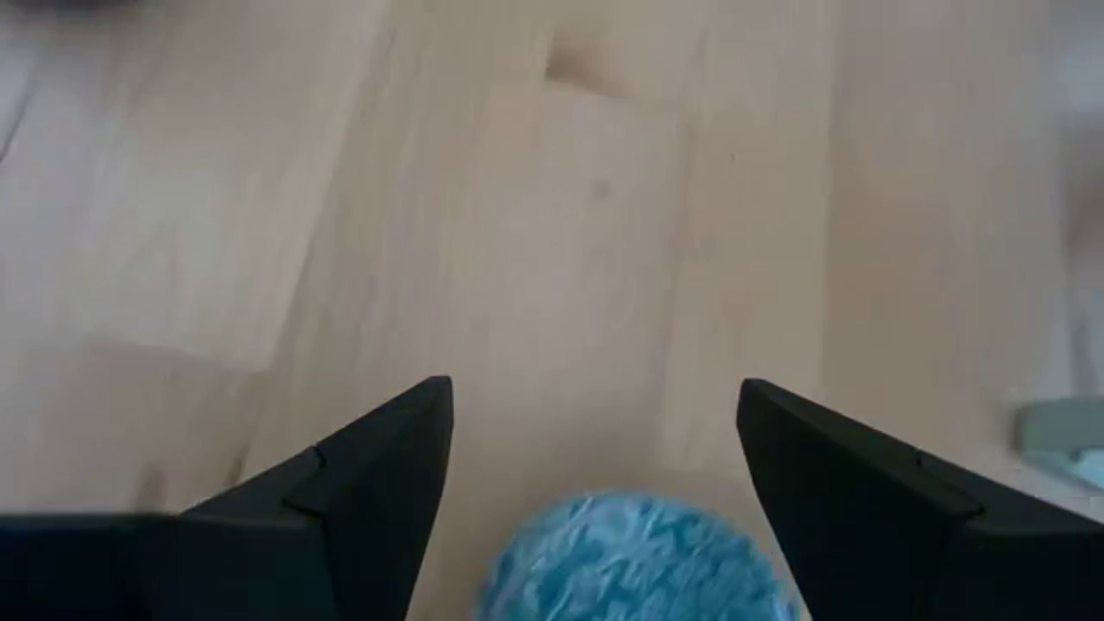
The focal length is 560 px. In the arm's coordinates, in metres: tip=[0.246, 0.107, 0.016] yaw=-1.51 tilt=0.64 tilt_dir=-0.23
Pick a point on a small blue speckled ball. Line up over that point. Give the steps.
Small blue speckled ball: pixel (630, 561)
Where the gripper would land: (565, 413)
Gap right in the image ≈ 0.005 m
Gap up in the image ≈ -0.029 m
Image right, in the arm's axes = (cos(yaw), sin(yaw)) = (cos(-1.51), sin(-1.51)) = (0.061, -0.998)
Image up, in the arm's axes = (-sin(yaw), cos(yaw)) = (0.998, 0.061)
Move = gap right × image right + gap up × image up = 0.005 × (0.061, -0.998) + (-0.029) × (0.998, 0.061) = (-0.029, -0.007) m
New position = tip + move = (0.246, 0.107) + (-0.029, -0.007) = (0.217, 0.100) m
Length of the move = √((-0.029)² + (-0.007)²) = 0.030 m
Already lined up (within 0.02 m)? 0.030 ≥ 0.02, so no
